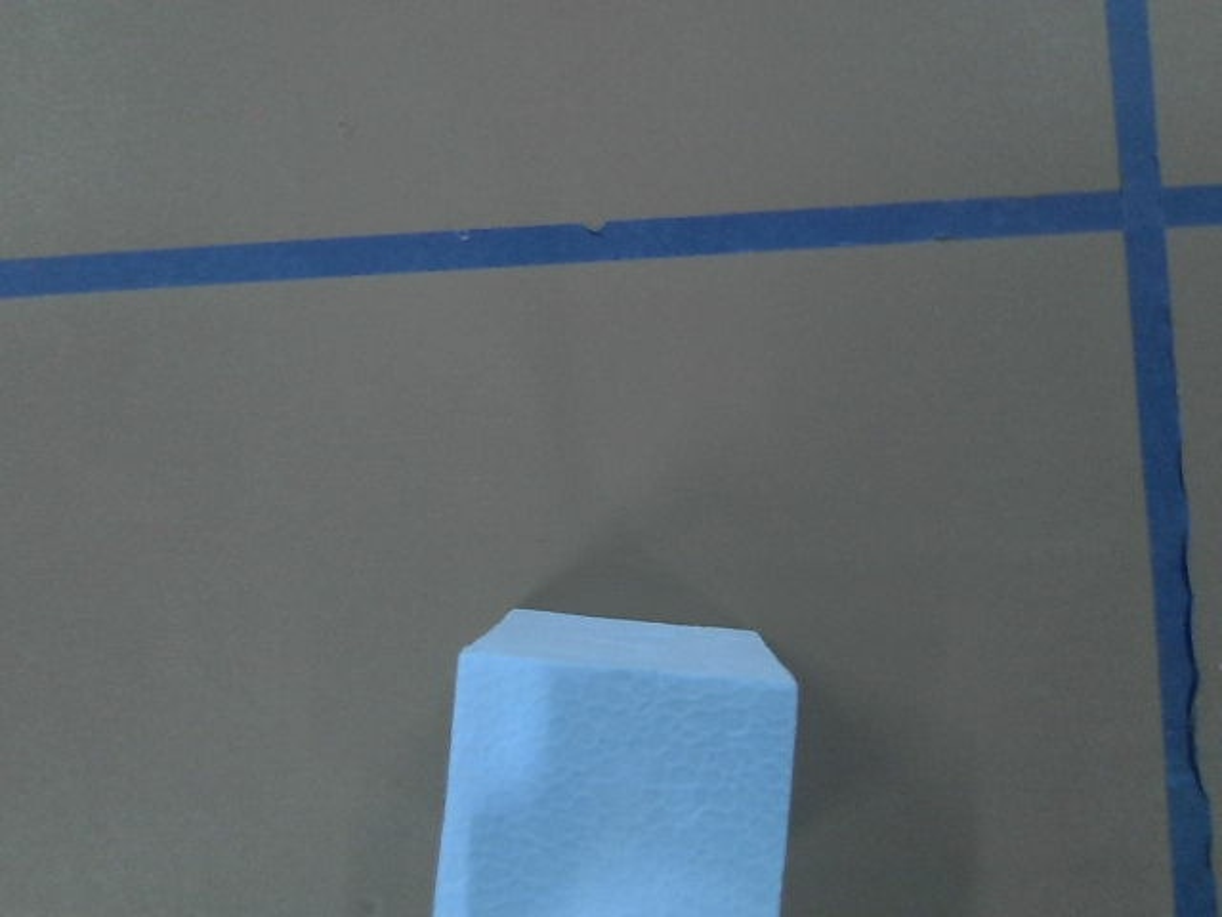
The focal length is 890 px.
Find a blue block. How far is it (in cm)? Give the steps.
Location: (621, 749)
Edges: (451, 760), (790, 791)
Span in the image = √((790 − 451)² + (791 − 760)²) = 340 px
Real span ≈ 5.9 cm
Depth = focal length × real span ÷ span in the image = 890 × 5.9 ÷ 340 = 15.4 cm
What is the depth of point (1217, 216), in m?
0.219
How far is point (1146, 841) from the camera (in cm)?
21.5
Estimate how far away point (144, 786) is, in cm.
22.6
